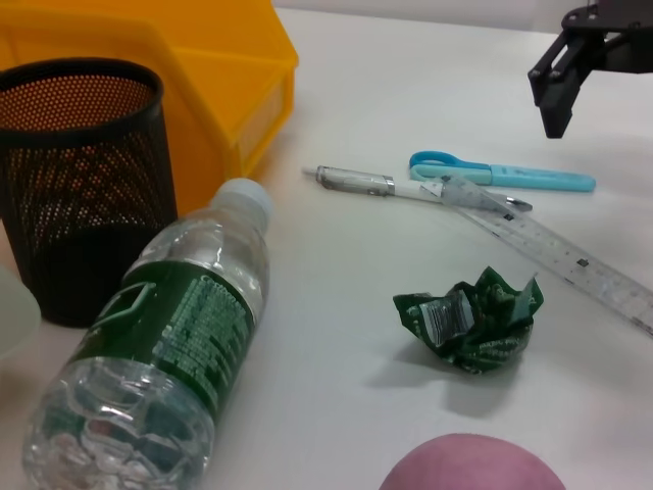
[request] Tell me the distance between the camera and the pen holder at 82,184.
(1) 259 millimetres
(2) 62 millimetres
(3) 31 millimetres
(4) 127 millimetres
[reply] 1
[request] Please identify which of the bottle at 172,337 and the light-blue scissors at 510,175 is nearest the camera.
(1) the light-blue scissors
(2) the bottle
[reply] 2
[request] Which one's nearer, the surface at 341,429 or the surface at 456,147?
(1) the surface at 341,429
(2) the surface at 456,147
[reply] 1
